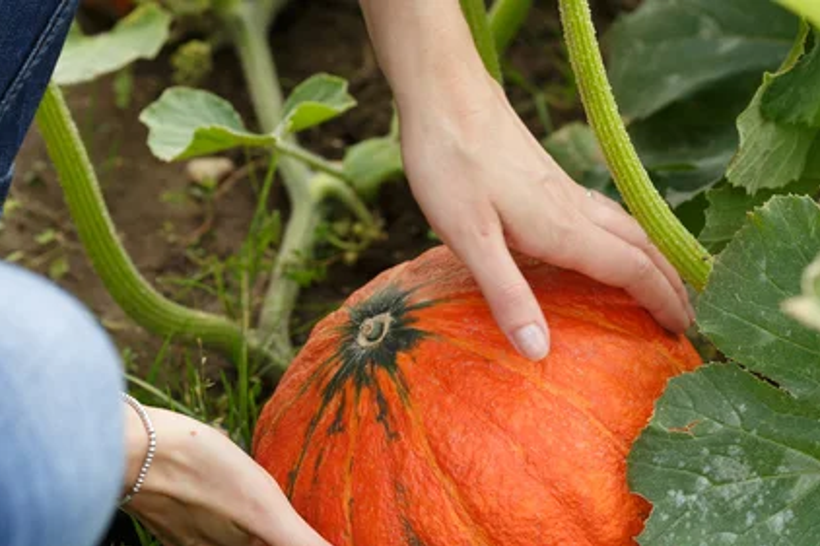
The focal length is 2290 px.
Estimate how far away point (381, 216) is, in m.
1.589
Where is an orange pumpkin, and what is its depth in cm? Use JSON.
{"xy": [477, 455], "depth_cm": 113.7}
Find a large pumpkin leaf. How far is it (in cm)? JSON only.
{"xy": [766, 412], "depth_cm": 111.7}
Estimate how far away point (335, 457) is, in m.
1.174
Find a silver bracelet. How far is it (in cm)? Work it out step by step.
Position in the image: (148, 447)
Opposite edges: (133, 498), (142, 407)
Span in the image = sqrt((142 - 133)**2 + (498 - 407)**2) = 91 px
Real span ~ 4.3 cm
Depth = focal length * real span / span in the image = 2290 * 4.3 / 91 = 108.2 cm
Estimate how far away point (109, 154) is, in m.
1.659
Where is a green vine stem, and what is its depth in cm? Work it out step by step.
Position in the image: (117, 253)
Opposite edges: (37, 111), (274, 372)
Span in the image = sqrt((274 - 37)**2 + (372 - 111)**2) = 353 px
Real span ~ 21.2 cm
Depth = focal length * real span / span in the image = 2290 * 21.2 / 353 = 137.5 cm
